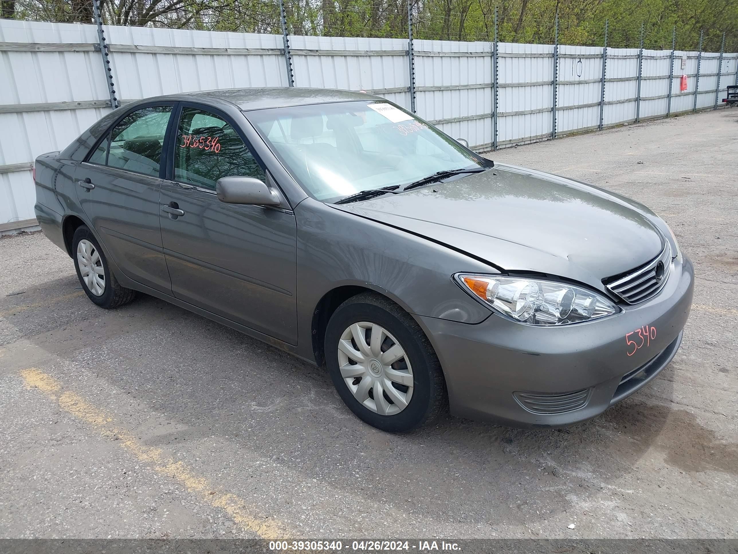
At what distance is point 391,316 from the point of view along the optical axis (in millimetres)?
2664

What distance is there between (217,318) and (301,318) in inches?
33.3

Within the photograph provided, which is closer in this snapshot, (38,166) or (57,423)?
(57,423)

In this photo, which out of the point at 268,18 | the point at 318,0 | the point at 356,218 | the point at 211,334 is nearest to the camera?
the point at 356,218

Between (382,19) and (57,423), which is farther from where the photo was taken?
(382,19)

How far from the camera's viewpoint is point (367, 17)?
19.8 meters

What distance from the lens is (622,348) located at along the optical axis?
8.07 feet

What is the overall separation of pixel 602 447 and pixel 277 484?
1.48 meters

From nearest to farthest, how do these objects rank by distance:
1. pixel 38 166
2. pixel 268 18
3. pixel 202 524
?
pixel 202 524 < pixel 38 166 < pixel 268 18

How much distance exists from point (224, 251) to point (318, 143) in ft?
2.67

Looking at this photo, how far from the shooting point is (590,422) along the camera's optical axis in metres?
2.95

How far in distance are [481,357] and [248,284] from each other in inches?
57.5

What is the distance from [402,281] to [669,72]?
26.0m

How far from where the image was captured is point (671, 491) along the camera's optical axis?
2.43 m

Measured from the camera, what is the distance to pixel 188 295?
3812 mm

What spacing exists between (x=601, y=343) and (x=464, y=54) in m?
12.8

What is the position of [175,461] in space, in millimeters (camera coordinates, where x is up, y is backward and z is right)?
(-867, -2807, -910)

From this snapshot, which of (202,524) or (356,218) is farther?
(356,218)

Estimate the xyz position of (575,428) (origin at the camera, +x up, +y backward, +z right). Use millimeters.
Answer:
(-736, -2914, 1009)

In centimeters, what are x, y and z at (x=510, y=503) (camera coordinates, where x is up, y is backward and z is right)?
(-91, -242, 57)

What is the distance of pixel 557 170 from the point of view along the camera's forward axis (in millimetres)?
11180

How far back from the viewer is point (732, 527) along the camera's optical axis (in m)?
2.21

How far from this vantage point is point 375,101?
4098 mm
